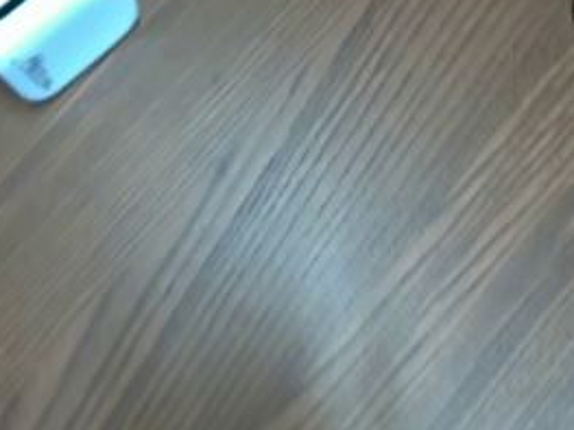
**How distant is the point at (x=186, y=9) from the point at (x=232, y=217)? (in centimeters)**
roughly 13.8 centimeters

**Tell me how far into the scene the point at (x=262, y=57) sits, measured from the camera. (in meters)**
roughly 0.445 meters

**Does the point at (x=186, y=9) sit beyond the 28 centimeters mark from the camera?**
yes

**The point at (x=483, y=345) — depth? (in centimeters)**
roughly 41.7 centimeters

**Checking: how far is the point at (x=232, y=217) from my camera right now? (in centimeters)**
roughly 42.9 centimeters

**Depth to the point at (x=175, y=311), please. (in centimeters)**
roughly 42.0 centimeters

